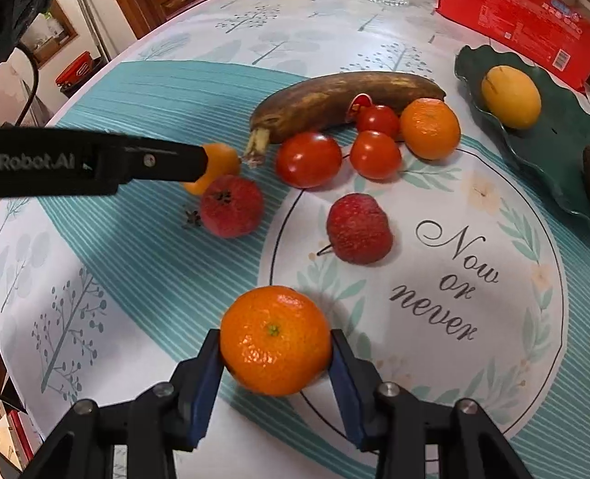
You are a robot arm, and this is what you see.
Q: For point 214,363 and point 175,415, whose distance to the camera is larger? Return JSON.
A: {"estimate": "point 214,363"}
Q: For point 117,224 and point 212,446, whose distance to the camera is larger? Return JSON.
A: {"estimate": "point 117,224"}
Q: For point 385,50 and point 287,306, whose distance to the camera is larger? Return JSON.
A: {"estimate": "point 385,50"}
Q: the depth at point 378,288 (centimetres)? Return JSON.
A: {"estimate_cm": 13.4}
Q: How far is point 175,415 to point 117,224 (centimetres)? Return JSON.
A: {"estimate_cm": 15.3}
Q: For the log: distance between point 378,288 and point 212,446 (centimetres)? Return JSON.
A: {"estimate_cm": 11.7}
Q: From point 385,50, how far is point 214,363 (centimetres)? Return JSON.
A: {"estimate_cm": 30.8}
